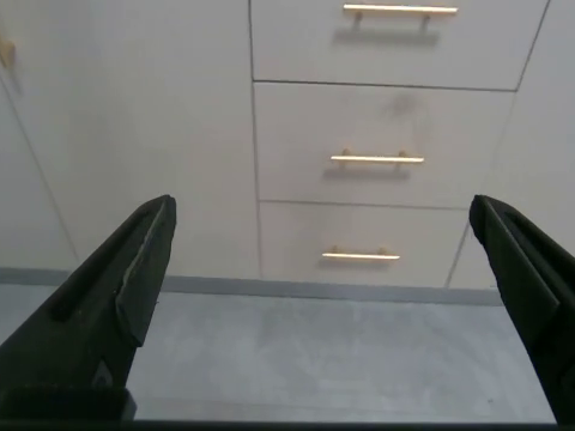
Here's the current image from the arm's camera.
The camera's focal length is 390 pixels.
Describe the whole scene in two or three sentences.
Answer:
A set of pale cabinets with drawers stands above a smooth grey floor. The drawers have gold-coloured bar handles, and a grey strip runs along the base of the cabinets. Two dark gripper fingers reach in from the left and right edges of the view.
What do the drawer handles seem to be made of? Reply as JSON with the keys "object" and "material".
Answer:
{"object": "drawer handles", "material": "metal"}
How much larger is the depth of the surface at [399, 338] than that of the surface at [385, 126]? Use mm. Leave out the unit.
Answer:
220
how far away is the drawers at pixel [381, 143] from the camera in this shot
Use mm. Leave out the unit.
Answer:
603
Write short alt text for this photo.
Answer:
Robot gripper facing pale drawers with gold handles
